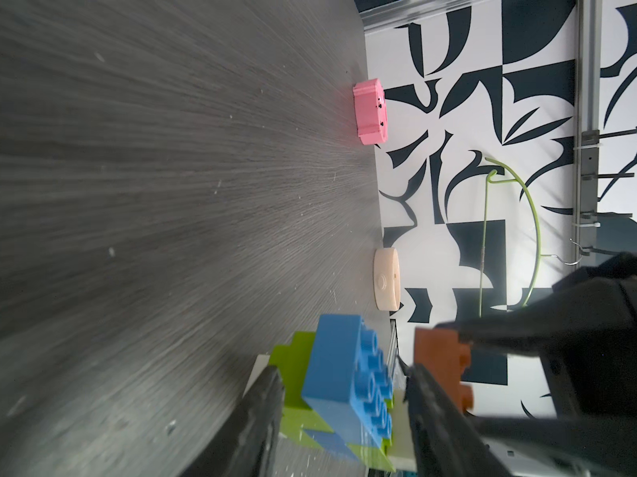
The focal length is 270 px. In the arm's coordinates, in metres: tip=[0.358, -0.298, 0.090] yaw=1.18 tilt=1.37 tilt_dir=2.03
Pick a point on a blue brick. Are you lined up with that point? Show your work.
Blue brick: at (347, 383)
Spot straight below the gripper: (340, 380)
Offset right in the picture ~ -0.004 m
Offset up in the picture ~ -0.001 m
Picture right, in the arm's axes = (cos(yaw), sin(yaw)) = (cos(1.18), sin(1.18)) = (0.381, 0.925)
Picture up, in the arm's axes = (-sin(yaw), cos(yaw)) = (-0.925, 0.381)
Move = offset right * picture right + offset up * picture up = -0.004 * (0.381, 0.925) + (-0.001) * (-0.925, 0.381) = (-0.001, -0.004) m
Target = tip + move = (0.358, -0.298) + (-0.001, -0.004) = (0.357, -0.302) m
Distance to move = sqrt((-0.001)**2 + (-0.004)**2) = 0.004 m
Lined up (within 0.02 m)? 0.004 < 0.02, so yes
